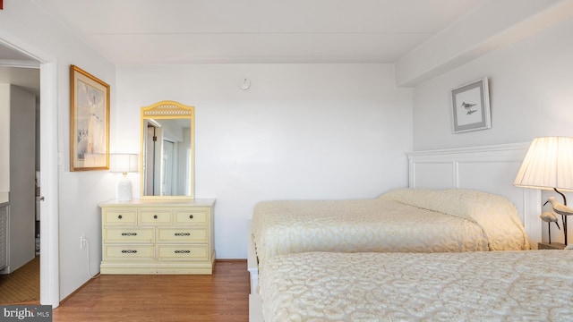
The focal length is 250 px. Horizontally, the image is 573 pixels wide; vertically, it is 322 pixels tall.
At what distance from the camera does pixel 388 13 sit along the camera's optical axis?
206cm

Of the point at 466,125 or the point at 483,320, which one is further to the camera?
the point at 466,125

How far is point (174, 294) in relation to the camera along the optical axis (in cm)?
223

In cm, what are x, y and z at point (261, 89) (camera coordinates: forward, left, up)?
(307, 30, 87)

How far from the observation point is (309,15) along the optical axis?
2.08 metres

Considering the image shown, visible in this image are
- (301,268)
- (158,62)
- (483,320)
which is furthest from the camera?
(158,62)

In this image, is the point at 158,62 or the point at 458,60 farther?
the point at 158,62

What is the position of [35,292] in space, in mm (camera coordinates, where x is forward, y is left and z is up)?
(2240, 2230, -1173)

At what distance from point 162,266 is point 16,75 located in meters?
2.51

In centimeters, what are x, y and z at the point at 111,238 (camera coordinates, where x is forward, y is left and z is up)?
(263, 183, -81)

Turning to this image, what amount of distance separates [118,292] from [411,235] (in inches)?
99.2

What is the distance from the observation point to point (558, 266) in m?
1.04

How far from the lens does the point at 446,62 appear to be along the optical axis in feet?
7.73

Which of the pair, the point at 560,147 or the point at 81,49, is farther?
the point at 81,49

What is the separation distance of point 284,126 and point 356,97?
973 millimetres

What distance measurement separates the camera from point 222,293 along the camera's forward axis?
7.41ft

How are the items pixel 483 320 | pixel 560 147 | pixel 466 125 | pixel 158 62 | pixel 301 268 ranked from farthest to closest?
pixel 158 62 → pixel 466 125 → pixel 560 147 → pixel 301 268 → pixel 483 320

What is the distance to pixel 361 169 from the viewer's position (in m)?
3.12

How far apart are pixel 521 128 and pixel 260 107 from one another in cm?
243

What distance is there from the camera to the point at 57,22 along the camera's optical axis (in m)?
2.10

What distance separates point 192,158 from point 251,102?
0.98 metres

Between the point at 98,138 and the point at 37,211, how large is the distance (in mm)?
1626

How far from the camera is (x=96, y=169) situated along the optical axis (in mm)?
2580
